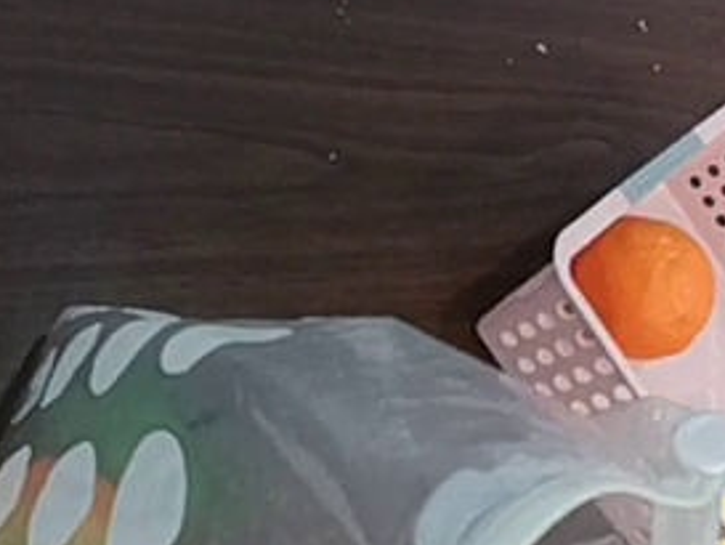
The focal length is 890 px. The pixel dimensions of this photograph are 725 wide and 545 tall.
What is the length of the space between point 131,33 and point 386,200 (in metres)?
0.150

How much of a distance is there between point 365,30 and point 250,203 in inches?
5.25

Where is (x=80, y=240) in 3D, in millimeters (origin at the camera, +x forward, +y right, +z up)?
(365, -119, 12)

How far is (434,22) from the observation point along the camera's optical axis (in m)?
0.504

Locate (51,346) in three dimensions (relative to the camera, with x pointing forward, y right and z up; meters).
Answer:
(0.331, -0.120, -0.030)

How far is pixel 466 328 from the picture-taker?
43.7cm

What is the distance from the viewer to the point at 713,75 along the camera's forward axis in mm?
620

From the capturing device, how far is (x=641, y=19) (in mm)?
603

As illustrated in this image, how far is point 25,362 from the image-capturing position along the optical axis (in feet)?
1.104

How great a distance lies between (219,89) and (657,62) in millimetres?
330

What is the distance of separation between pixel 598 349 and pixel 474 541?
0.293 metres

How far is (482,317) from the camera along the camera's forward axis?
1.455 ft

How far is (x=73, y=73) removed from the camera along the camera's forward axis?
390 millimetres

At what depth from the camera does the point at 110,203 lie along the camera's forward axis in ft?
1.237

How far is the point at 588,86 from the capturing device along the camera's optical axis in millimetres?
547

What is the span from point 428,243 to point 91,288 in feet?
0.559

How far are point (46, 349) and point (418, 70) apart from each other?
0.259 meters

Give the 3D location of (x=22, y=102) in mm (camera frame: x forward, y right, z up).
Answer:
(373, -152, 73)
